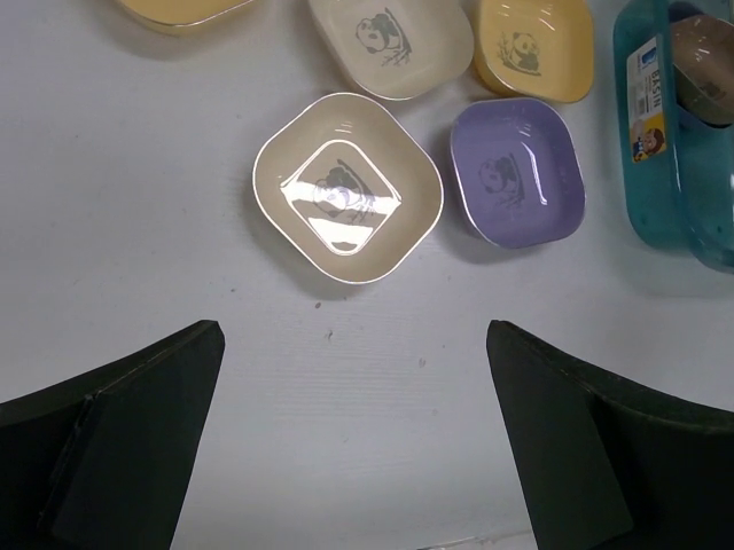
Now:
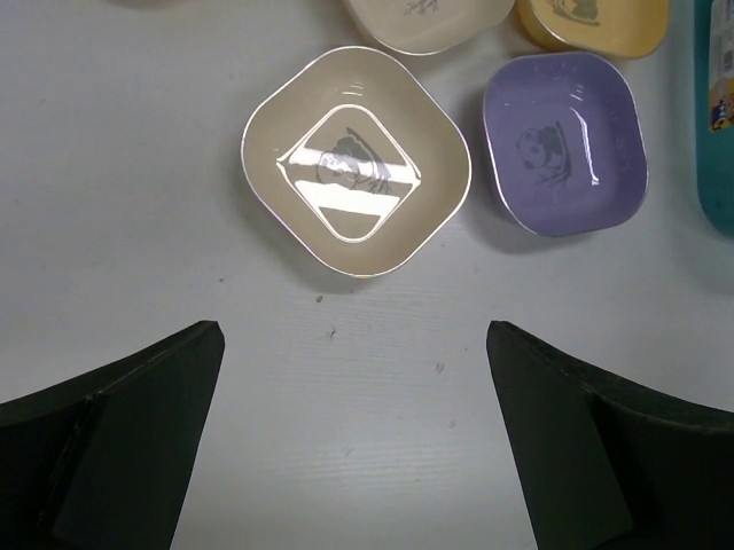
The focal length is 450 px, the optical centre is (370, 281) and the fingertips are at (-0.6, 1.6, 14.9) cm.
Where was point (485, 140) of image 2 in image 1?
[453, 169]
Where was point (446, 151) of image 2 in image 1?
[422, 178]
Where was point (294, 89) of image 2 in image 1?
[295, 128]
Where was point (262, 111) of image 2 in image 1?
[270, 145]
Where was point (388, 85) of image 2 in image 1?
[372, 124]
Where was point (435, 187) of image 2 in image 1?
[413, 207]
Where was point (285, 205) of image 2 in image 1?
[288, 223]
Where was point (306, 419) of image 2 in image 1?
[307, 413]
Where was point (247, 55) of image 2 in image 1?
[253, 99]
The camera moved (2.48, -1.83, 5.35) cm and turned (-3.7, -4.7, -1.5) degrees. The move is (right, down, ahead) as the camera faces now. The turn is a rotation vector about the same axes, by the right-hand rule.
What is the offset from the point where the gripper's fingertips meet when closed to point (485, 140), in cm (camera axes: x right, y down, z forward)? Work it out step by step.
Same point in image 1: (453, 169)
Lens distortion: small, but the point shifts too little to triangulate reliably
Depth by eye ≈ 33.7 cm
Right of the camera = (x − centre x) × depth / focal length = (485 − 370) × 33.7 / 450 = 8.6 cm
Down from the camera = (y − centre y) × depth / focal length = (140 − 281) × 33.7 / 450 = -10.6 cm
Offset = (right, down, depth) − fingertips = (8.6, -10.6, 33.7) − (-0.6, 1.6, 14.9) = (9.2, -12.2, 18.8) cm
Would closing now pinch that exact spot? no
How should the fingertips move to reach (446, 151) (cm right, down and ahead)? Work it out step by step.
Same point in image 1: (422, 178)
Lens distortion: small
With the camera's turn undone = (422, 178) rotated by (3.7, 4.7, 1.5) degrees = (464, 147)
Parallax in x = 464 − 446 = 18 px
Pixels from centre = 464 − 370 = 94 px
Depth = (focal length × move right − pixels from centre × move ahead) / parallax = (450 × 2.48 − 94 × 5.35) / 18 = (1116 − 502.9) / 18 = 613.1 / 18 = 34.1 cm
Right of the camera = (x − centre x) × depth / focal length = (446 − 370) × 34.1 / 450 = 5.8 cm
Down from the camera = (y − centre y) × depth / focal length = (151 − 281) × 34.1 / 450 = -9.9 cm
Offset = (right, down, depth) − fingertips = (5.8, -9.9, 34.1) − (-0.6, 1.6, 14.9) = (6.4, -11.5, 19.2) cm
Would closing now pinch that exact spot? no
